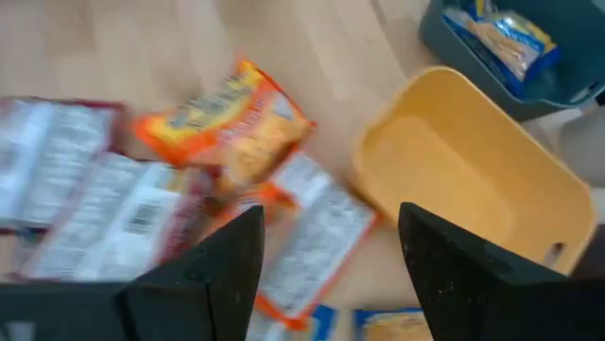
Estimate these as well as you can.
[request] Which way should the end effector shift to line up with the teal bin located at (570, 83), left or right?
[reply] right
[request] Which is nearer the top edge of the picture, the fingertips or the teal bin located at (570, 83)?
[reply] the teal bin located at (570, 83)
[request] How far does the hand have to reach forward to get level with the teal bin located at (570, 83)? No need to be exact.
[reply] 28 centimeters
